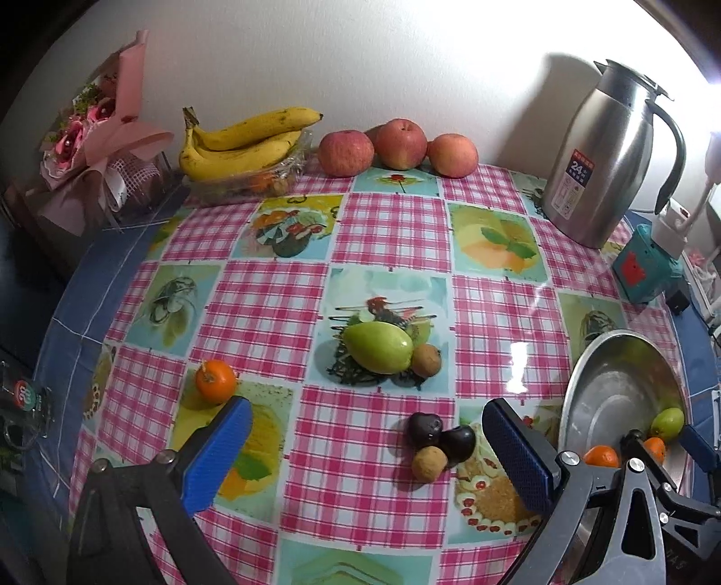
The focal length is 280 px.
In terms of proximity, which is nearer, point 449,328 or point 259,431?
point 259,431

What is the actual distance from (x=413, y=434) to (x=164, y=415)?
228 millimetres

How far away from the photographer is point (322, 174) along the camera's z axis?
371 mm

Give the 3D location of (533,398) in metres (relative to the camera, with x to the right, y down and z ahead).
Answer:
(0.146, 0.070, 0.202)

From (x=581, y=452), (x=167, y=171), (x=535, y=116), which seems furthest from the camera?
(x=167, y=171)

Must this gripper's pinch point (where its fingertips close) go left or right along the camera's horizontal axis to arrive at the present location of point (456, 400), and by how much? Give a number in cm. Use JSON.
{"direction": "right", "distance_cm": 7.3}

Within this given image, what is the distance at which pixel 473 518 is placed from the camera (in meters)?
0.158

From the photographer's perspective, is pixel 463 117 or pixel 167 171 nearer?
pixel 463 117

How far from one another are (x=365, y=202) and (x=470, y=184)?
16.3 centimetres

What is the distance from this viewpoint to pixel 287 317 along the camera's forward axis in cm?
25.0

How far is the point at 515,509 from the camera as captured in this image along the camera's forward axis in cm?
15.6

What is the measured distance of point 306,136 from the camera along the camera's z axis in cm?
33.9

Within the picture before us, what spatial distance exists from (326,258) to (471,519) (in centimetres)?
27.4

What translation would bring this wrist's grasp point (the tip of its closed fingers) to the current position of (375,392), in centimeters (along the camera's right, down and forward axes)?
(0.8, 2.5, 8.3)

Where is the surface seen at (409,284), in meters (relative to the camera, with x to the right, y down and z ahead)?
(0.042, -0.032, 0.263)

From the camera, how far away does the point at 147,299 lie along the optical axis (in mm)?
270

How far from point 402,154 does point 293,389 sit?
33.0cm

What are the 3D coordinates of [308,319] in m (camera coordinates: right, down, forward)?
(-0.051, 0.002, 0.249)

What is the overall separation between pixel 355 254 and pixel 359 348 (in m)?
0.117

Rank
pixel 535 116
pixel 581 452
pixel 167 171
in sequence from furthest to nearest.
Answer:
pixel 167 171 > pixel 535 116 > pixel 581 452

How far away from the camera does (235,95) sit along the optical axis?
0.308 metres

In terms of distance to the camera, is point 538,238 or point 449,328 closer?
point 449,328

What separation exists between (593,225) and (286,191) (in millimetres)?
426

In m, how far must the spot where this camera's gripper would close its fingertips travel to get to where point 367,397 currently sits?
0.087

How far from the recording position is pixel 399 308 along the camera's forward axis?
0.823ft

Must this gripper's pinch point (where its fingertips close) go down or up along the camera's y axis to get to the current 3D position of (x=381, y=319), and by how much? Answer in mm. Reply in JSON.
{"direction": "up", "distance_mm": 33}

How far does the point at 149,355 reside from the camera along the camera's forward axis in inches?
9.16
